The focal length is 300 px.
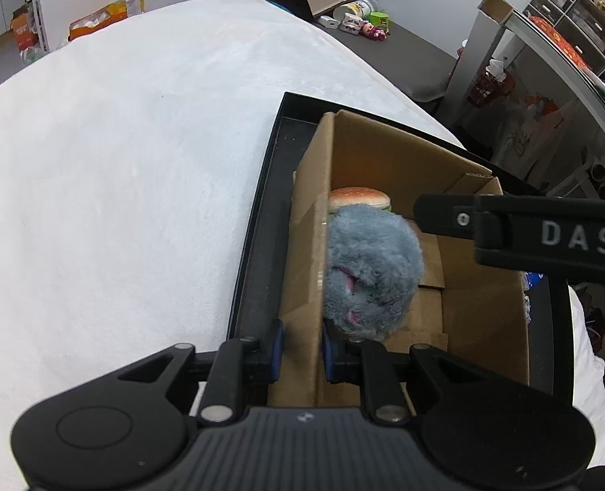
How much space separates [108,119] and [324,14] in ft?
1.808

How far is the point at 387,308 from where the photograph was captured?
17.9 centimetres

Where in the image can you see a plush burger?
[358,198]

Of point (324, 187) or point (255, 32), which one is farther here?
point (255, 32)

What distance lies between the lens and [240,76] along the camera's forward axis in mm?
334

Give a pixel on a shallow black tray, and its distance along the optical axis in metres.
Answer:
[264,213], 0.253 metres

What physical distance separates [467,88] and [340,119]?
17.44 inches

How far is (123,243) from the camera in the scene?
21.2 centimetres

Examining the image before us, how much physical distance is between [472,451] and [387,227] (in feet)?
0.447

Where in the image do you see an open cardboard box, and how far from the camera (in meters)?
[388, 155], 0.215 meters

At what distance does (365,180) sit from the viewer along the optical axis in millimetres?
242

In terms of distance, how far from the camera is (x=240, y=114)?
0.302m

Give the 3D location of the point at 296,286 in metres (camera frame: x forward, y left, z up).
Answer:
(0.161, 0.003, -0.022)

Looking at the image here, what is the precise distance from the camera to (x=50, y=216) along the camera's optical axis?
20.3cm

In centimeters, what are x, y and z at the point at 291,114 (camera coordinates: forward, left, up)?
(31.1, 1.3, 14.6)

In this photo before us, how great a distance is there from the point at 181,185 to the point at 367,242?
0.175 m

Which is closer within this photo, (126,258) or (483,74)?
(126,258)

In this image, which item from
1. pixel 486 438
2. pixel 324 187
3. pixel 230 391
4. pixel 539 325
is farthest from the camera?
pixel 539 325

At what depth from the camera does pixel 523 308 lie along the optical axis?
6.33 inches

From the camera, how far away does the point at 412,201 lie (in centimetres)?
25.8

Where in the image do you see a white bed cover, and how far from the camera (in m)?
[126,168], 0.242 m

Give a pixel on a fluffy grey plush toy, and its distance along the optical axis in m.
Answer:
(371,268), 0.168 m
